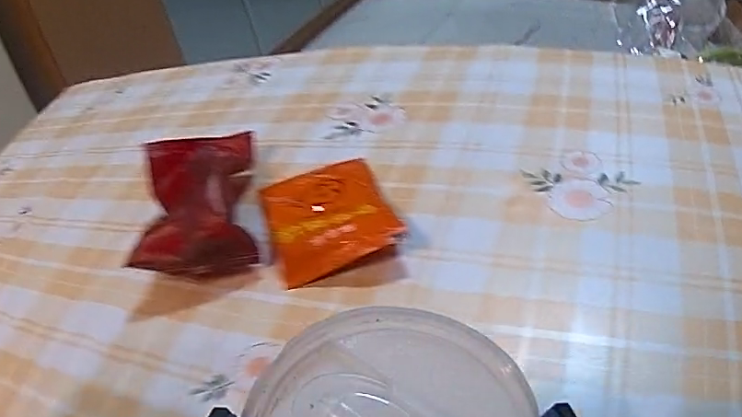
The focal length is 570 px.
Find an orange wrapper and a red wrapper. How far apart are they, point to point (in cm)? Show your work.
Orange wrapper: at (327, 216), depth ≈ 32.7 cm
Red wrapper: at (199, 179), depth ≈ 34.2 cm
Offset across the image ≈ 8.9 cm
Depth offset = 34.2 − 32.7 = 1.5 cm
Straight-line distance = √(offset across the image² + depth offset²) = √(8.9² + 1.5²) = 9.0 cm
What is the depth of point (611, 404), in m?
0.235
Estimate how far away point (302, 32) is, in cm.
170.6
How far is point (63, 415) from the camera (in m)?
0.283
